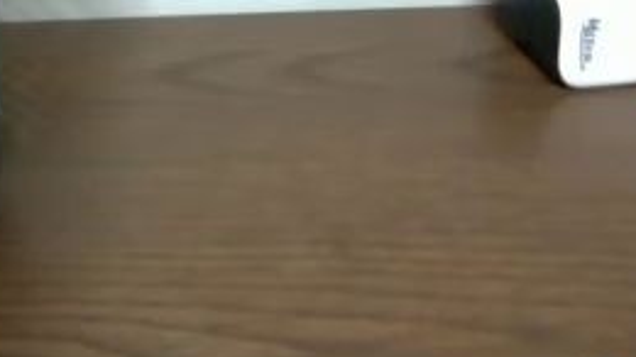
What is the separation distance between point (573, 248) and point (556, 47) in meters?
0.169

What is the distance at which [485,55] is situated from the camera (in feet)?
1.813

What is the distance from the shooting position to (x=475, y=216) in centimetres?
40.3

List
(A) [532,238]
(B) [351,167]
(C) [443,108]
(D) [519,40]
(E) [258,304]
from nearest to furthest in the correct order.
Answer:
(E) [258,304] → (A) [532,238] → (B) [351,167] → (C) [443,108] → (D) [519,40]

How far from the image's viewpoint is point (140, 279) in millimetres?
355

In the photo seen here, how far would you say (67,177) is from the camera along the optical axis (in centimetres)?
41.6

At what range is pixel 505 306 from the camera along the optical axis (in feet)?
1.156

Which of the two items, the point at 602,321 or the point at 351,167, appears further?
the point at 351,167

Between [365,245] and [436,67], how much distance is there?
196 mm

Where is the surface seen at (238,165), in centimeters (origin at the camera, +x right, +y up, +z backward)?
(-4.4, 0.8, -43.1)

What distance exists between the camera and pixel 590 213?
1.344 ft

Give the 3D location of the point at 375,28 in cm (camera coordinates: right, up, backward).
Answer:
(4.1, 11.0, -58.2)

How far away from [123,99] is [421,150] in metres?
0.185

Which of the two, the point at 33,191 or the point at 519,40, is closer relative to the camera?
the point at 33,191

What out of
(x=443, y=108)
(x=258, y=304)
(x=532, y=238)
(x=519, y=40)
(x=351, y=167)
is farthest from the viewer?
(x=519, y=40)

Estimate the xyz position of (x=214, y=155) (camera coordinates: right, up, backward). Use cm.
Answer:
(-5.8, 1.3, -43.9)

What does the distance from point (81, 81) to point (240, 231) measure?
188 mm

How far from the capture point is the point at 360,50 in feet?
1.818

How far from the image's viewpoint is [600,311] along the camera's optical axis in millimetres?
353

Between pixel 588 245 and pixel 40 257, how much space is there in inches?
10.10

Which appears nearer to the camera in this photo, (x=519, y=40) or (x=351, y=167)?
(x=351, y=167)

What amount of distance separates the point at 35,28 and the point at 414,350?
0.391 m

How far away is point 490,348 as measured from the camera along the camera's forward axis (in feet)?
1.090
